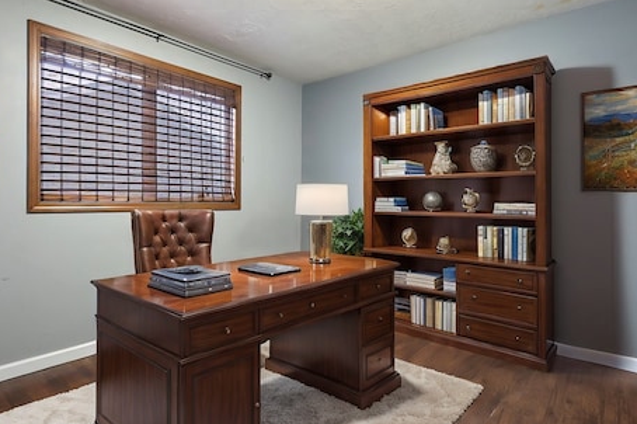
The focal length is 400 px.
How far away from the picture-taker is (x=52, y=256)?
2.68 meters

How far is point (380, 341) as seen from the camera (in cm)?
238

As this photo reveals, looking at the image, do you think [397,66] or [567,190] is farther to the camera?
[397,66]

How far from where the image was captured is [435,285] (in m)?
3.39

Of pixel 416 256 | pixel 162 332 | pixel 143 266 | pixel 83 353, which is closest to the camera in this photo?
pixel 162 332

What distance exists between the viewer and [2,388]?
94.0 inches

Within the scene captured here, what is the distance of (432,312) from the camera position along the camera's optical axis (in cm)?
341

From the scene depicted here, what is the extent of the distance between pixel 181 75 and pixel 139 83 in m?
0.41

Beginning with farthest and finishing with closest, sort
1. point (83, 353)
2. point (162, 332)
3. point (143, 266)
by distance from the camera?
point (83, 353), point (143, 266), point (162, 332)

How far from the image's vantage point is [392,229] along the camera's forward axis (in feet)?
13.0

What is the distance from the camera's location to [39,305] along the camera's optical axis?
2626 millimetres

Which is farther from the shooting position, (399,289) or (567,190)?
(399,289)

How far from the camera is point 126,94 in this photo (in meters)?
3.03

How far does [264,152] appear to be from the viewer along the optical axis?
424 centimetres

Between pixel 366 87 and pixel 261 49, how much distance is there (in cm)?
117

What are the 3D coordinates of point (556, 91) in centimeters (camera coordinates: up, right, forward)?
(90, 177, 305)

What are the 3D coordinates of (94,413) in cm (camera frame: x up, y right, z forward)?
(-107, -120, 214)

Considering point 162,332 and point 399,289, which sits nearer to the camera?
point 162,332

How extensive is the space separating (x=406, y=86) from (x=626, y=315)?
7.70 ft

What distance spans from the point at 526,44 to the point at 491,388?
255 cm

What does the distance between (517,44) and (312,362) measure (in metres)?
2.88

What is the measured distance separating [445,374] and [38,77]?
10.9 ft

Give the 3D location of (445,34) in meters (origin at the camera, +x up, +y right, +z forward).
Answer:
(1.49, 1.06, 3.37)
